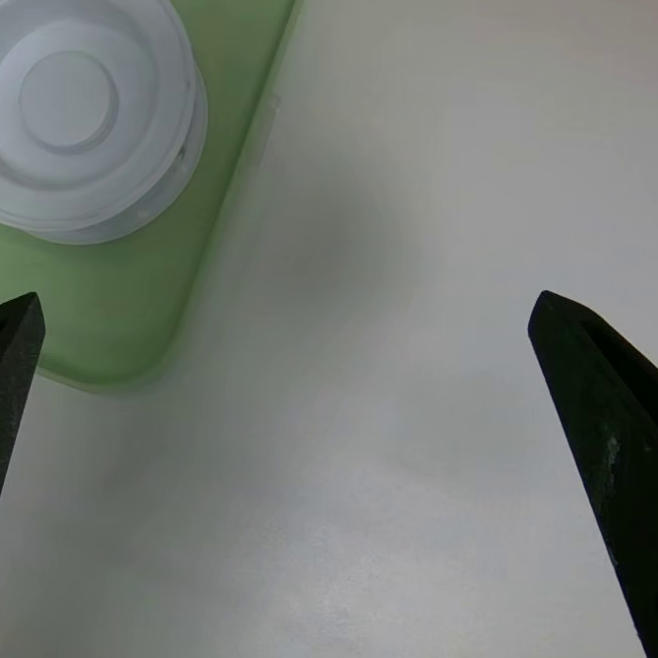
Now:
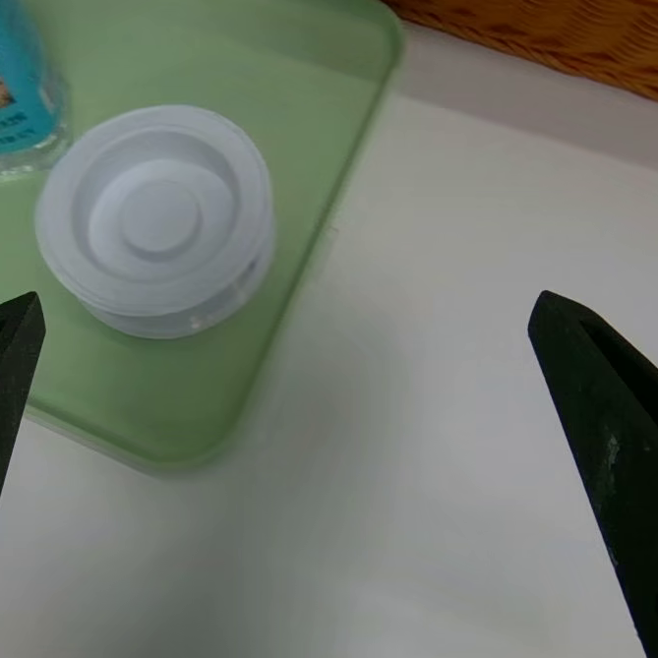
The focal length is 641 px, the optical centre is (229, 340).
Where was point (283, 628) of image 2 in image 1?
[242, 533]
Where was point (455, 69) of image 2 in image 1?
out of view
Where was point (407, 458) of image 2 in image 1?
[362, 357]
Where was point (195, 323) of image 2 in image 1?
[123, 223]
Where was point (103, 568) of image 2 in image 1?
[57, 489]
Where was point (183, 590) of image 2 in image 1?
[140, 505]
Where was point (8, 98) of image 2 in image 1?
out of view
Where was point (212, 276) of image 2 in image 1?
[133, 177]
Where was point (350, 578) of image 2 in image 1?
[306, 481]
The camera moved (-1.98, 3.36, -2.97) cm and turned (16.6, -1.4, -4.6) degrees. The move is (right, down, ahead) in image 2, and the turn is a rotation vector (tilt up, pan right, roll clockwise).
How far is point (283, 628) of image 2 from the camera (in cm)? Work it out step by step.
Same point in image 1: (242, 533)
Lens distortion: small
With the camera's turn undone = (242, 533) rotated by (-16.6, 1.4, 4.6) degrees = (235, 763)
Disparity in y = 763 - 628 = 135 px
Pixels from centre = 763 - 340 = 423 px
Depth = (focal length · move down - pixels from centre · move ahead) / disparity = (641 · 3.36 - 423 · (-2.97)) / 135 = (2153.76 - (-1256.31)) / 135 = 3410.07 / 135 = 25.3 cm
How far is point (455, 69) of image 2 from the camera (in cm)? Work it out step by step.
Same point in image 1: out of view, so can't triangulate
Depth ≈ 33.3 cm
